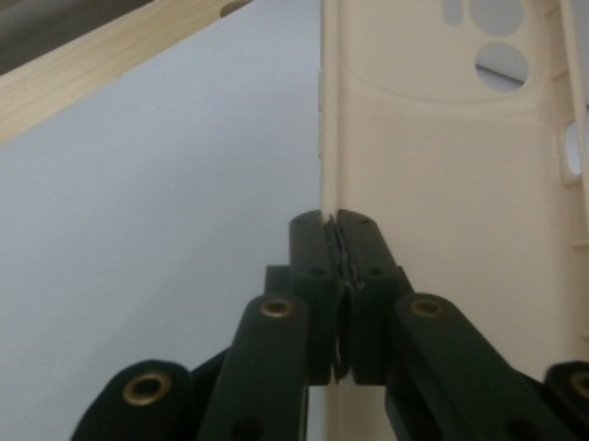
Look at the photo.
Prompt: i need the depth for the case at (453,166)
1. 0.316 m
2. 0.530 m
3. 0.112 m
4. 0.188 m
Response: 3. 0.112 m

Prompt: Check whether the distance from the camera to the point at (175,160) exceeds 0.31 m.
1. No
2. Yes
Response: 1. No

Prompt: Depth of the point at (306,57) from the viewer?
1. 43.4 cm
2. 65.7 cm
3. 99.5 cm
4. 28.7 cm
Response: 4. 28.7 cm

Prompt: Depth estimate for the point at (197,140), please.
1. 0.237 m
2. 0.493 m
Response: 1. 0.237 m

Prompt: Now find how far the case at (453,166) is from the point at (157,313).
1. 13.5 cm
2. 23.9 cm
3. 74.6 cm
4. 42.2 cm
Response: 1. 13.5 cm

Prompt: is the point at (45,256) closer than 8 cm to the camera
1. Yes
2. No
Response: 2. No

